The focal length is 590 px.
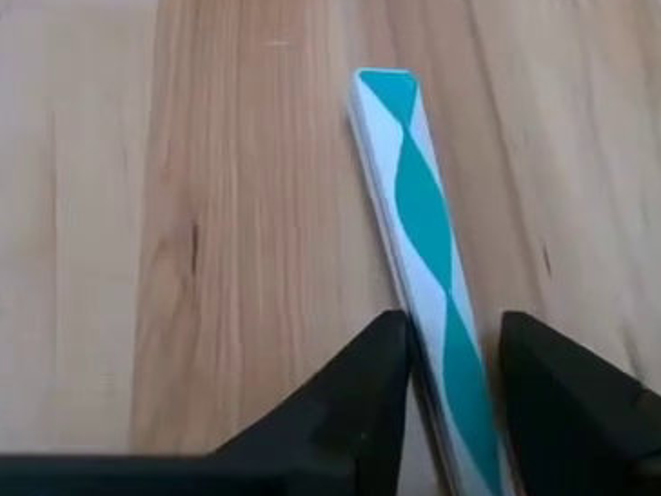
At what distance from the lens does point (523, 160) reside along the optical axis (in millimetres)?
121

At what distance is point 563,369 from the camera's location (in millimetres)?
77

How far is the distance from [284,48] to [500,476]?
0.317ft

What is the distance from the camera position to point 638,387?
0.071 metres

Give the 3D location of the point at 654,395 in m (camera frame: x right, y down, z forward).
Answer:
(0.040, 0.018, 0.069)

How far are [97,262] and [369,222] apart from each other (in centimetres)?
5.0

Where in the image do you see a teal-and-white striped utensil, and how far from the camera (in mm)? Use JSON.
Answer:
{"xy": [418, 235], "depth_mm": 105}

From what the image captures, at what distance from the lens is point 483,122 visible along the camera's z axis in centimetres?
12.5

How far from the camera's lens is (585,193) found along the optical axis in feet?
0.389

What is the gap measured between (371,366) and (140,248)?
5.3 centimetres

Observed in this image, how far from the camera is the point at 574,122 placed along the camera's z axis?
0.411 ft

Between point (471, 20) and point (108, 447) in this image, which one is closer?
point (108, 447)

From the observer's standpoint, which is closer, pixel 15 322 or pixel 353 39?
pixel 15 322

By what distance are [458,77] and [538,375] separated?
7.4cm

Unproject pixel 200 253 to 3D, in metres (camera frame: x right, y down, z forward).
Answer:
(-0.023, 0.001, 0.112)

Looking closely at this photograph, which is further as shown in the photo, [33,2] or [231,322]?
[33,2]

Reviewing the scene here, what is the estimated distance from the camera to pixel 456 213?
0.381 feet

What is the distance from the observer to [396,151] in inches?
4.35
